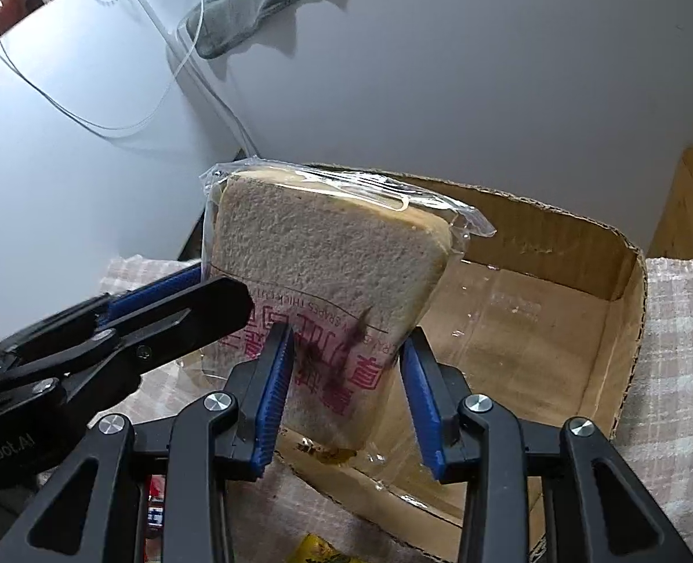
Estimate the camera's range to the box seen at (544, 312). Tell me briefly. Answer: About 192 mm.
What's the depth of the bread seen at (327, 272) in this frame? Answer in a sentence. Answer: Its depth is about 109 mm.
